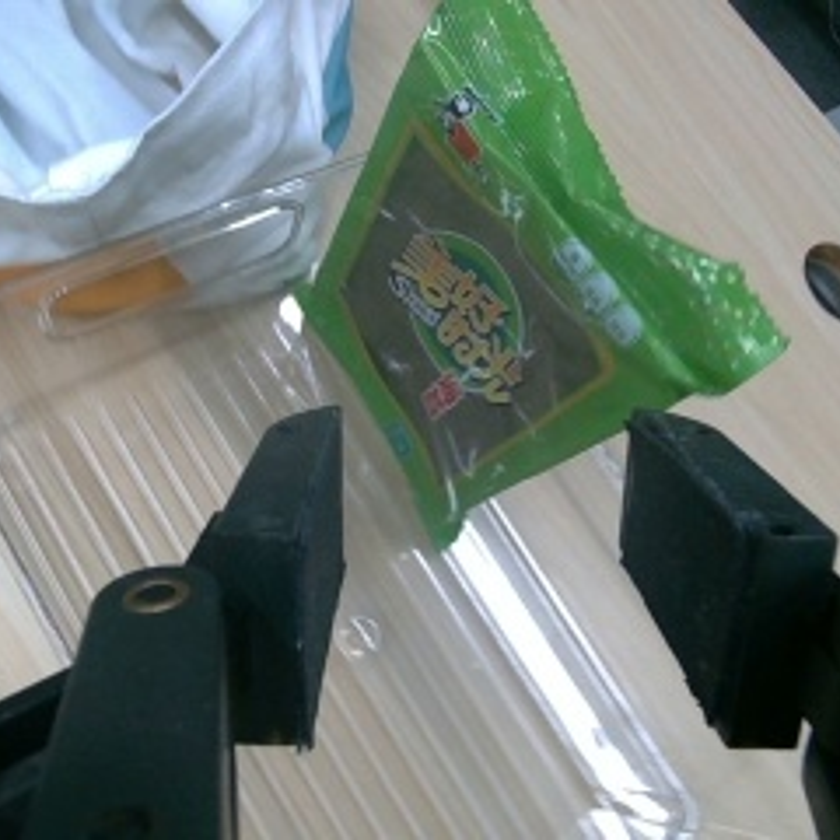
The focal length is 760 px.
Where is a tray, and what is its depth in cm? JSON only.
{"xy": [106, 407], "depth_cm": 26.9}
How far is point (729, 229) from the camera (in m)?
0.390
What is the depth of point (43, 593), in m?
0.244
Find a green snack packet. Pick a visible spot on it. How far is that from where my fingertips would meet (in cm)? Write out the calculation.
Where the fingertips would meet: at (478, 463), depth ≈ 11.2 cm
Green snack packet: at (516, 316), depth ≈ 20.7 cm
Ahead = object depth − fingertip depth = 20.7 − 11.2 = 9.5 cm
Right of the fingertips ≈ 1.8 cm
Down from the fingertips ≈ -3.4 cm
Straight-line distance = √(ahead² + right² + down²) = √(9.5² + 1.8² + (-3.4)²) = 10.2 cm
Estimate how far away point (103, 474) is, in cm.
26.1
